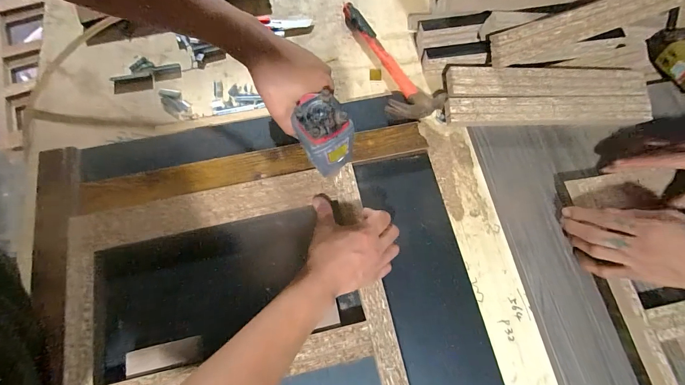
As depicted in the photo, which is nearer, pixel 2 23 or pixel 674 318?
pixel 674 318

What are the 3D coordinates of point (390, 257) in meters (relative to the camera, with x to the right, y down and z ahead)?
(0.058, 0.079, 0.381)

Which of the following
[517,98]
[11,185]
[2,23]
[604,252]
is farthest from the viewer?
[11,185]

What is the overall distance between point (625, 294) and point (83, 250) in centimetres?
68.1

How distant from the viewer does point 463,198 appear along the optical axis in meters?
0.465

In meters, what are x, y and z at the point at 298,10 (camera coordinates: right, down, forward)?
(-0.080, -0.328, 0.561)

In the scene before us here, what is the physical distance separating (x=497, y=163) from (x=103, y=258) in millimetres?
561

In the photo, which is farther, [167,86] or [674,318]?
[167,86]

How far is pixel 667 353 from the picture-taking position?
0.376m

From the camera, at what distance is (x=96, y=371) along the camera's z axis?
1.156 ft

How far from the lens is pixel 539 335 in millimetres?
410

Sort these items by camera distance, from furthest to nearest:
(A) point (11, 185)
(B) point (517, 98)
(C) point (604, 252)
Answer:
(A) point (11, 185), (B) point (517, 98), (C) point (604, 252)

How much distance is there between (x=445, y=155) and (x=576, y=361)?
1.047 ft

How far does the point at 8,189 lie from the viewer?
4.361 ft

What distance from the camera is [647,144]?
0.442 meters

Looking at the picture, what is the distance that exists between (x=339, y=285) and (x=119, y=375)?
0.271 m

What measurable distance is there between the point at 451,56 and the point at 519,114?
139 mm

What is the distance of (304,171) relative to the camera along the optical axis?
1.416 feet

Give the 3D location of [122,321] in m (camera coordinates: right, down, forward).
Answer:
(-0.266, 0.156, 0.376)

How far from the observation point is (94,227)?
1.309ft

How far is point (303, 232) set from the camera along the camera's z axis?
428 millimetres

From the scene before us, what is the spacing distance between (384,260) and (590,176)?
1.083ft
